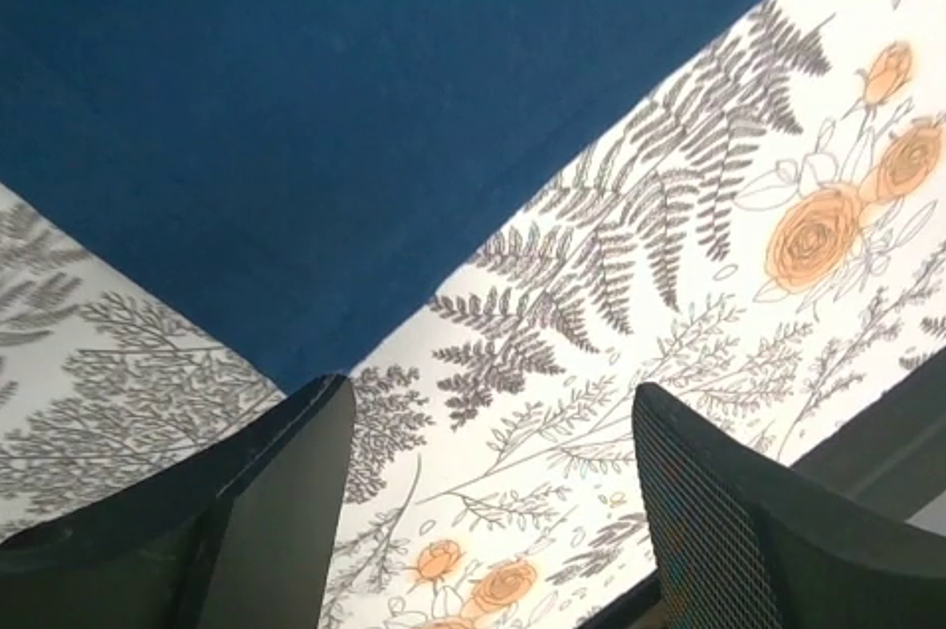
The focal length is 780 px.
Operator: How much more forward travel do the fingers need to be level with the blue cloth at 278,58? Measure in cm.
Robot: 6.2
Operator: Horizontally speaking, is the blue cloth at 278,58 right of the tool tip? Write 1 for yes and 0 for no.
Robot: 0
